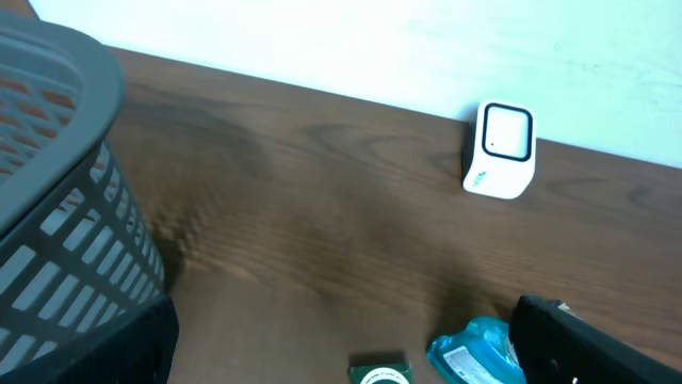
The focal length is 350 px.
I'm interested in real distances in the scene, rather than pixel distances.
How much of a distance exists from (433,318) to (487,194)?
0.21 metres

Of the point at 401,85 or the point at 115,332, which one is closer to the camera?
the point at 115,332

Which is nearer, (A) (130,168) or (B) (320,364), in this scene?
(B) (320,364)

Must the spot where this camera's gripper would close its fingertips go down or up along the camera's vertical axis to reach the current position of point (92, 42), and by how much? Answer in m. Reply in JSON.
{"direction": "up", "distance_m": 0.122}

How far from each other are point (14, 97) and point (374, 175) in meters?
0.40

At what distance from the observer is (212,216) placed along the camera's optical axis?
45.3 cm

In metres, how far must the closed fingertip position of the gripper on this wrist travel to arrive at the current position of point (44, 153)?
0.16

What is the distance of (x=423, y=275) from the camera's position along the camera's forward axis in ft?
1.45

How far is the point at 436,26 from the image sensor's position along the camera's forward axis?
48.5 cm

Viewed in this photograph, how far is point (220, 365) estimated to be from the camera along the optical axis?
1.185ft

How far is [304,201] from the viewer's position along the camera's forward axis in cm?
48.3

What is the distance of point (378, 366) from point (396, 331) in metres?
0.05

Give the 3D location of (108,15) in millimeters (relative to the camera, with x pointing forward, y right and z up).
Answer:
(575, -397, 297)

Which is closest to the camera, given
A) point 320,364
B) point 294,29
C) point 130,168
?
point 320,364

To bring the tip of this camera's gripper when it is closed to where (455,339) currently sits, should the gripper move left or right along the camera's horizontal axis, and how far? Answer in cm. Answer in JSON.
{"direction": "right", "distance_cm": 10.9}

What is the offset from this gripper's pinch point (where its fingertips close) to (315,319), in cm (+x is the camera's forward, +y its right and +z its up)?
(30.3, -3.1, -11.2)

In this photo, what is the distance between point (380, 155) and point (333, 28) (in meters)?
0.20

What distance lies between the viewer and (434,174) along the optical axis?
0.54 meters

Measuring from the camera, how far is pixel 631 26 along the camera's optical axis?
0.44 m

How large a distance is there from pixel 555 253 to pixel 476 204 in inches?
4.92

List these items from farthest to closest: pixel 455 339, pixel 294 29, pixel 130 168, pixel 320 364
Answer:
1. pixel 294 29
2. pixel 130 168
3. pixel 320 364
4. pixel 455 339

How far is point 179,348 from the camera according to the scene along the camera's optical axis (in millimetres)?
365

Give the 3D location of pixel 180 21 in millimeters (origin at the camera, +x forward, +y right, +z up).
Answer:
(558, -266, 277)

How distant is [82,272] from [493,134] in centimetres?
49.1

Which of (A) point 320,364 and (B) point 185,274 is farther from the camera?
(B) point 185,274

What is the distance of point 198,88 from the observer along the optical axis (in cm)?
57.7

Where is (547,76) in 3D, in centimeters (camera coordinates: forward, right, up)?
(51.3, 30.4, 17.4)
